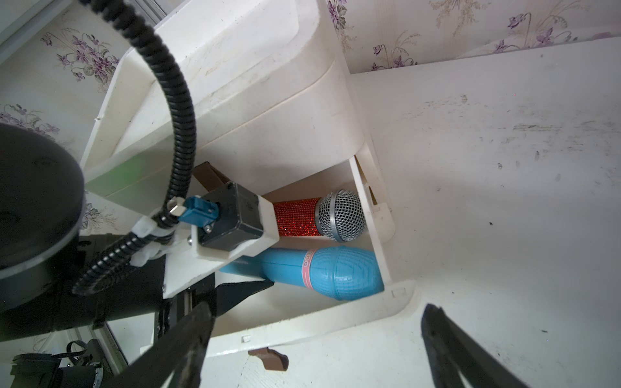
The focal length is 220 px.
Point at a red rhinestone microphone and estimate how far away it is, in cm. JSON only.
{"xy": [299, 218], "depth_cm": 23.8}
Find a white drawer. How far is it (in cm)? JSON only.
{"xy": [302, 322], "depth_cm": 16.1}
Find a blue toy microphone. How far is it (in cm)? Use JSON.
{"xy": [336, 272], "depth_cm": 19.3}
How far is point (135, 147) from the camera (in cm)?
17.3
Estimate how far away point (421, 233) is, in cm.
29.0
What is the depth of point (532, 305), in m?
0.21
